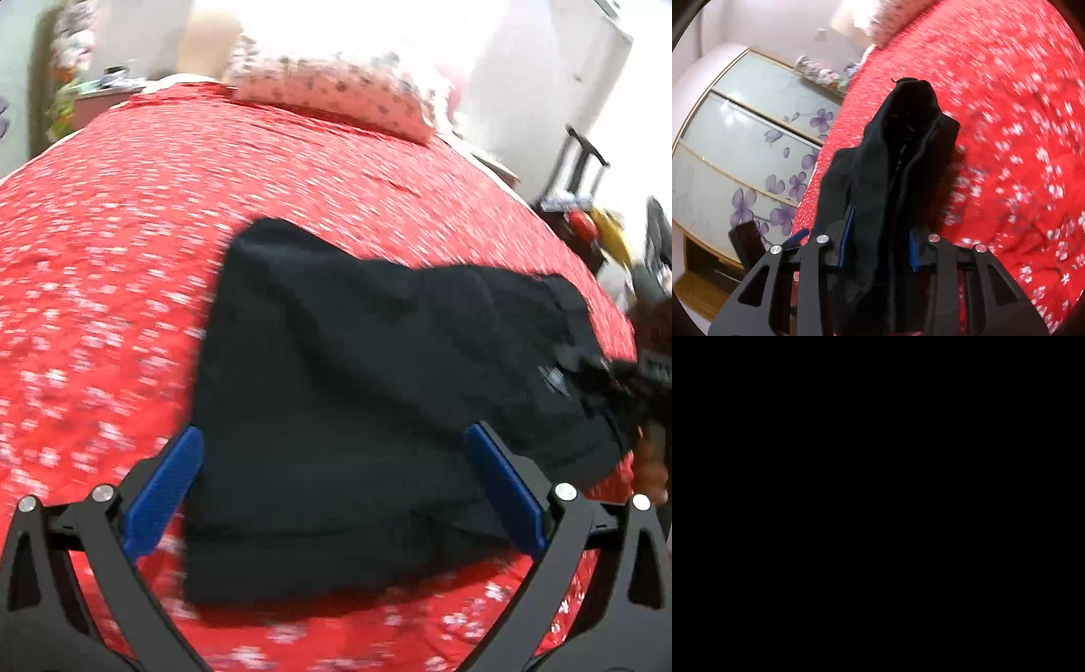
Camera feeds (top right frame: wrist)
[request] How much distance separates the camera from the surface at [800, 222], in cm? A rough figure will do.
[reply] ~58 cm.
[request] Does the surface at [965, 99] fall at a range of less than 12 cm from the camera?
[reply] No.
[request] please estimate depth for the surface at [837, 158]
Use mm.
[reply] ~329 mm.
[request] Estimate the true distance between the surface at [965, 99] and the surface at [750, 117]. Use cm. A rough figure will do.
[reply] ~204 cm.
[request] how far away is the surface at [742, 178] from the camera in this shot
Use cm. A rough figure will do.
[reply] ~118 cm.
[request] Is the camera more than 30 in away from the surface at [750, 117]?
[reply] Yes.
